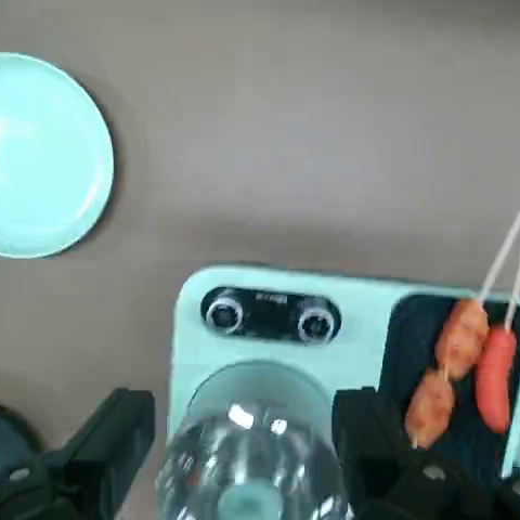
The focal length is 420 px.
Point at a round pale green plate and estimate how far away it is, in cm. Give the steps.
Pixel: (17, 148)
Opposite edges: (18, 54), (18, 257)
Apparent span = 257 - 54 = 203 px
True span: about 19.8 cm
Depth = focal length * true span / apparent span = 420 * 19.8 / 203 = 41.0 cm
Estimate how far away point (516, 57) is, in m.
0.408
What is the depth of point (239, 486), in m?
0.312
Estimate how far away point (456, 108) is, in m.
0.418
